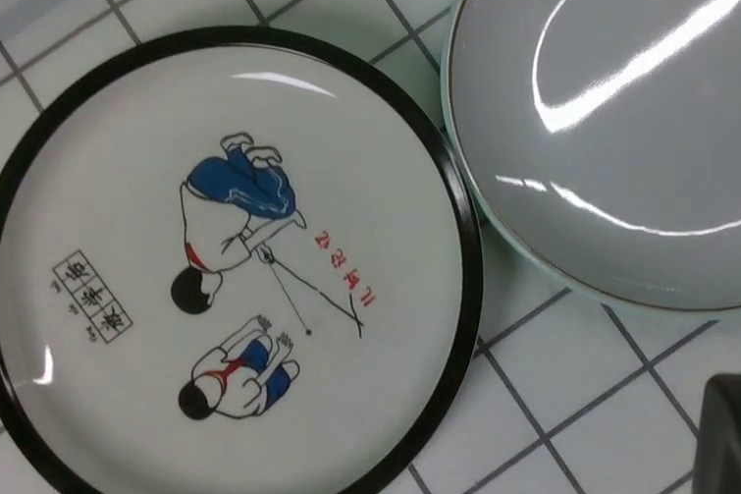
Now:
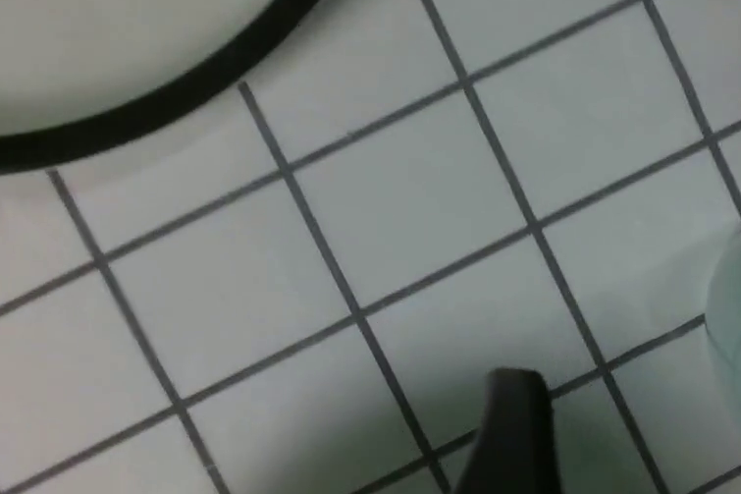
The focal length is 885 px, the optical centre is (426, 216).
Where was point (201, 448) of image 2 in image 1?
out of view
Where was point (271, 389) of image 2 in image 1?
out of view
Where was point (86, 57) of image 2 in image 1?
[314, 458]
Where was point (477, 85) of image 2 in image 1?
[552, 439]
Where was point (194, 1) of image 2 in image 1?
[374, 414]
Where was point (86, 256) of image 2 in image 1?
out of view
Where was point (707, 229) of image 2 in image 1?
out of view
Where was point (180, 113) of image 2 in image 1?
[376, 489]
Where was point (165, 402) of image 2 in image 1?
out of view
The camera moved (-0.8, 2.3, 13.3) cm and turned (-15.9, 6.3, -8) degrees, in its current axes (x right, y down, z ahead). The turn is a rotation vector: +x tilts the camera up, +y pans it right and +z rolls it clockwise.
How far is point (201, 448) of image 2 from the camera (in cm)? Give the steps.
In image 1: out of view, so can't triangulate
Estimated depth ≈ 21.2 cm
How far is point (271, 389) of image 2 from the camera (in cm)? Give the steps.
In image 1: out of view, so can't triangulate
Estimated depth ≈ 21.3 cm
